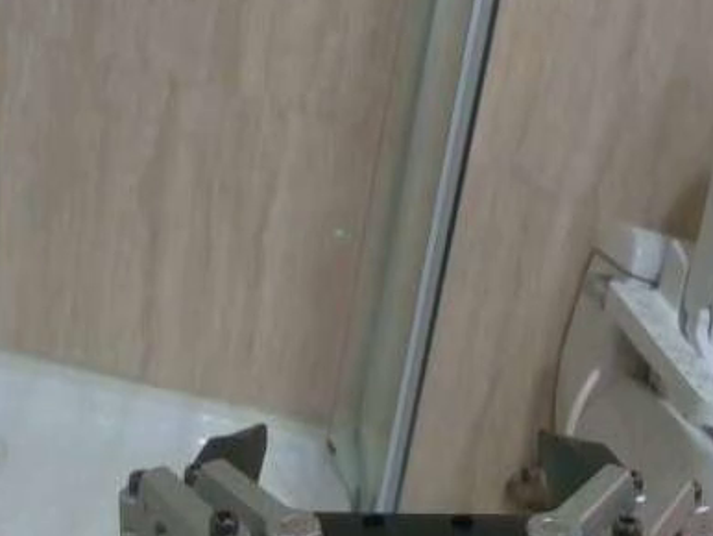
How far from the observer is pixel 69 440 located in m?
1.061

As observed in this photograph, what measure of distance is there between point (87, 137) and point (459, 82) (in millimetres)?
697

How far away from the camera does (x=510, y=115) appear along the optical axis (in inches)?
45.82

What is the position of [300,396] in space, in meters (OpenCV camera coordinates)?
(-0.109, 0.188, 1.198)

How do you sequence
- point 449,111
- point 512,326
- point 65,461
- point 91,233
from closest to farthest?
point 449,111
point 65,461
point 91,233
point 512,326

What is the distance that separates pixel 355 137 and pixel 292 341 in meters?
0.318

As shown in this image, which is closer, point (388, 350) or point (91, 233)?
point (388, 350)

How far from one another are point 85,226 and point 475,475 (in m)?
0.859

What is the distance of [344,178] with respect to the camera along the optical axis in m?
1.141

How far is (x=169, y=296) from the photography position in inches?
45.28

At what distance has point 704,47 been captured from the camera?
1.180m

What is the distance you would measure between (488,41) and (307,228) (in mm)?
494

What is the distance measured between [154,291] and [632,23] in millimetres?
1002

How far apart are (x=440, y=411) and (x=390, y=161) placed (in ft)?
1.355

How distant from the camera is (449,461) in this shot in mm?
1276

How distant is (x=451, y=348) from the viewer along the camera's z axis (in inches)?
48.42

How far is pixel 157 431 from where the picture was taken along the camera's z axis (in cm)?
113.2

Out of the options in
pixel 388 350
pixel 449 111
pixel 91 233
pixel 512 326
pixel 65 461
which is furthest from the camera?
pixel 512 326

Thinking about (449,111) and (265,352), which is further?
(265,352)

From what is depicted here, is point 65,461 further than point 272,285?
No

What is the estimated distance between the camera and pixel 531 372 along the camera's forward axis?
1.250 meters

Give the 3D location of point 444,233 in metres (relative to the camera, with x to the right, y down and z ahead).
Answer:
(0.115, -0.034, 0.785)

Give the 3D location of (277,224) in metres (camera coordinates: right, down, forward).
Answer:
(-0.147, -0.063, 1.145)
